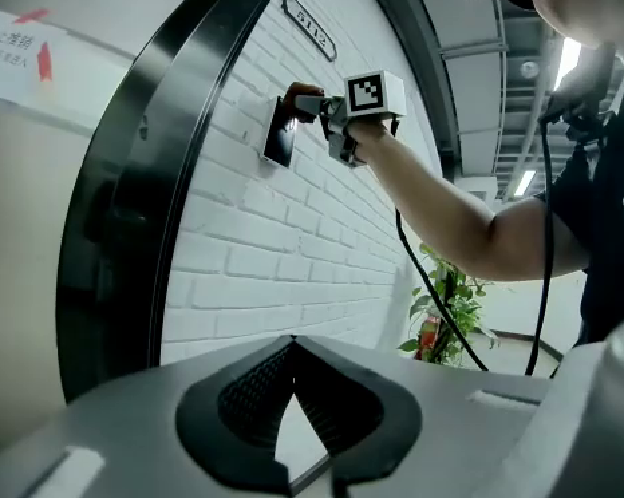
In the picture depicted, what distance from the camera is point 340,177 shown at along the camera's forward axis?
24.94 inches

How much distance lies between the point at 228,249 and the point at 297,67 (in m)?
0.516

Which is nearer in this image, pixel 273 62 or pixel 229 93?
pixel 229 93

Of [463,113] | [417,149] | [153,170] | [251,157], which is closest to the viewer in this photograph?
[153,170]

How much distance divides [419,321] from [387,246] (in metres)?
1.589

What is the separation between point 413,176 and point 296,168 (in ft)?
0.949

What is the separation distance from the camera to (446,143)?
285.8cm

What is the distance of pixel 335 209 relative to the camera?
62.7cm

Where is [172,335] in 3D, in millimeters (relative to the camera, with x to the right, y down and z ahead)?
(-235, 151, 284)

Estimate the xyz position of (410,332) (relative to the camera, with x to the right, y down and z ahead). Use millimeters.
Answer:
(1088, 921, 2055)

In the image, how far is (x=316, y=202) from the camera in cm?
54.9

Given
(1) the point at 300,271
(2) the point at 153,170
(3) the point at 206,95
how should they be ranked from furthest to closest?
1. (1) the point at 300,271
2. (3) the point at 206,95
3. (2) the point at 153,170

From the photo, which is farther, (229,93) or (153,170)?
(229,93)

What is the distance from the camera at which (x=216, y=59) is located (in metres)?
0.236

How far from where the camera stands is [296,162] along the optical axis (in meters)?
0.472

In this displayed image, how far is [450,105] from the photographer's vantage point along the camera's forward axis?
196.8 cm

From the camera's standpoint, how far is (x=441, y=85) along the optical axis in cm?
172.4

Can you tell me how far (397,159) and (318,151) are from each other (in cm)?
30.3

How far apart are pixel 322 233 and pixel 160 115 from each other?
47.0 cm

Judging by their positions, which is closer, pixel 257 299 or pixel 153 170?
pixel 153 170

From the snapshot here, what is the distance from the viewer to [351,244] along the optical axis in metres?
0.732

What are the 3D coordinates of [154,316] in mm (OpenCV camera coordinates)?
(-230, 103, 242)

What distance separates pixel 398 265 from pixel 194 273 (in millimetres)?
1223
